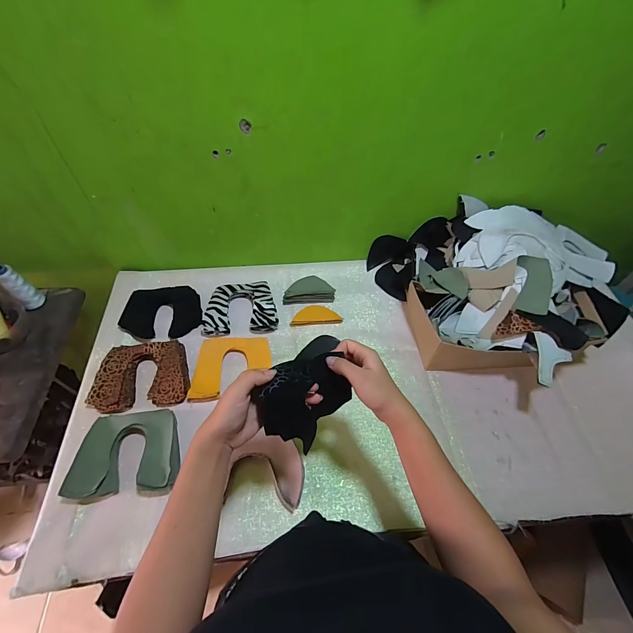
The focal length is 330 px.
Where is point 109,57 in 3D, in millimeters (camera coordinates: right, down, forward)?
(-300, -375, 476)

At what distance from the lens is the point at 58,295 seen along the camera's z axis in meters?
0.78

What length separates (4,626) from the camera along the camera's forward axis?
3.253 ft

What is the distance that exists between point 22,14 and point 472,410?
92.2 centimetres

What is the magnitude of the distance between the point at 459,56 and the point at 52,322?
0.95 meters

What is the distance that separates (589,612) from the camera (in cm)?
107.7

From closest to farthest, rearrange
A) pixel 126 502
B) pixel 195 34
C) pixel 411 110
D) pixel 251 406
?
pixel 251 406 < pixel 195 34 < pixel 126 502 < pixel 411 110

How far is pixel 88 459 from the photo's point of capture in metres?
0.53

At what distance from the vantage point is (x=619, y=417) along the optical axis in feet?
2.05

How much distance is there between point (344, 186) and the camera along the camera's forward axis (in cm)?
69.8

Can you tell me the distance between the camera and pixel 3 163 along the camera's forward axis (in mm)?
609

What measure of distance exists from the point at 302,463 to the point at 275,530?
10.4cm

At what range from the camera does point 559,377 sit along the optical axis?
0.67m

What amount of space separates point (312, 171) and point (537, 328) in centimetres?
51.6

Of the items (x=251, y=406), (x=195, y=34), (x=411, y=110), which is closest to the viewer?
(x=251, y=406)

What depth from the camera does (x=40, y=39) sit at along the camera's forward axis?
45.7 centimetres

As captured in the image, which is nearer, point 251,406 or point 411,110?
point 251,406

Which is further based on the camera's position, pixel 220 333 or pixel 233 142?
pixel 220 333

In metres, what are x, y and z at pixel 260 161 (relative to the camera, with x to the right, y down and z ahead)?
(-0.109, -0.298, 0.635)

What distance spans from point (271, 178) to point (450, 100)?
0.36m

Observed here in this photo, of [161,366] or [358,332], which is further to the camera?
[358,332]

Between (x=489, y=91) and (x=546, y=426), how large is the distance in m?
0.62

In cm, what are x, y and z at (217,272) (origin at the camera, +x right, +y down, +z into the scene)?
(-25.0, -11.2, 83.2)
